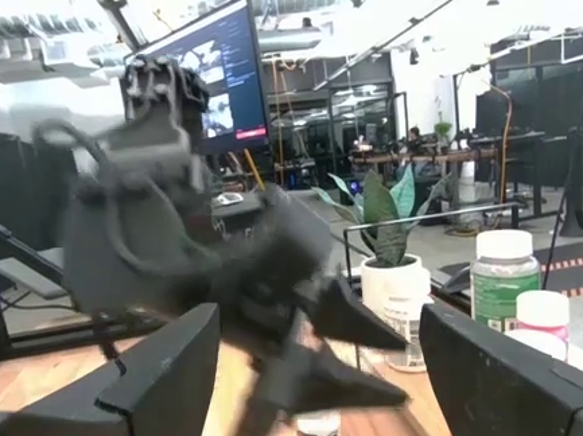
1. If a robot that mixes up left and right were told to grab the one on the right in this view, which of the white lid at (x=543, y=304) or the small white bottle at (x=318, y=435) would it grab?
the small white bottle
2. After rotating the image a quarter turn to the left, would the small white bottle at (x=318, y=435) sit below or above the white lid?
below
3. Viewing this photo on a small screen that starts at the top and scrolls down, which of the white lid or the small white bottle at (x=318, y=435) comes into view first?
the white lid
